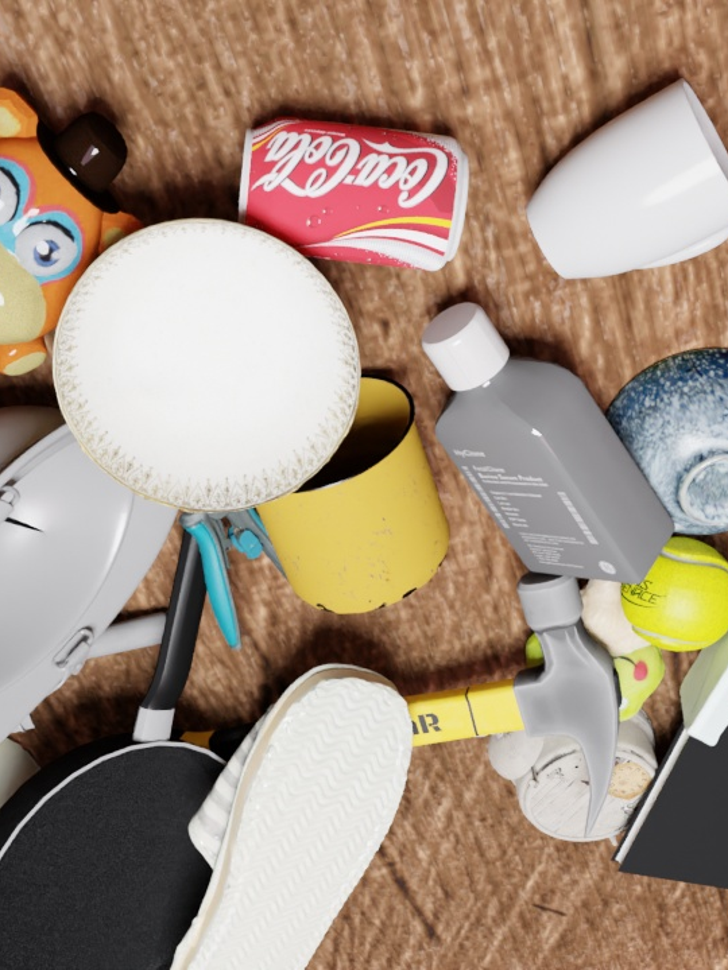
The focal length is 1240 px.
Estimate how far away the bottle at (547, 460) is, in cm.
66.7
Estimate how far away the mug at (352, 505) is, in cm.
68.4
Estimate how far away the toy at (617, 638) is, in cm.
77.7
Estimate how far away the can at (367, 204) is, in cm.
59.5
